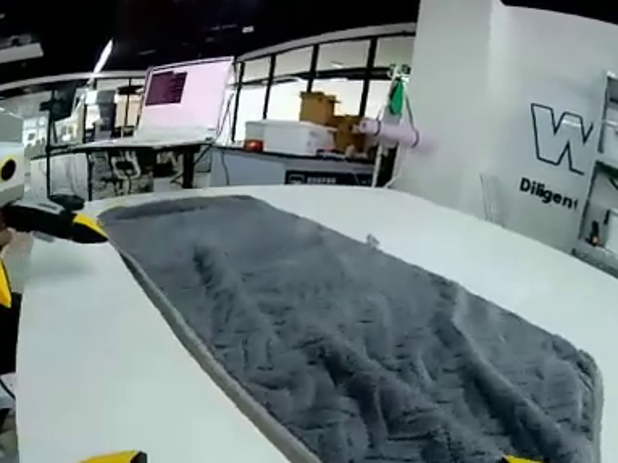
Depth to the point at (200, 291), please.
Somewhere near 29.8 centimetres.
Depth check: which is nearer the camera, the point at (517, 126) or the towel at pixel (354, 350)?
The towel at pixel (354, 350) is nearer.
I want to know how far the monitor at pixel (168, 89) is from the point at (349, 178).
That's roughly 198.3 centimetres.
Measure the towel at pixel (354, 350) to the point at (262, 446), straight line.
They're about 9.9 centimetres apart.
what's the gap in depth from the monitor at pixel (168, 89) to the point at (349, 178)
183.1 centimetres, approximately.
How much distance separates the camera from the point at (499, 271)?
51.2 centimetres or so.
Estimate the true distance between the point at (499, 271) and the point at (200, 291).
Around 47.3 centimetres.
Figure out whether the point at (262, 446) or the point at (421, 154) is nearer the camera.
The closer one is the point at (262, 446).
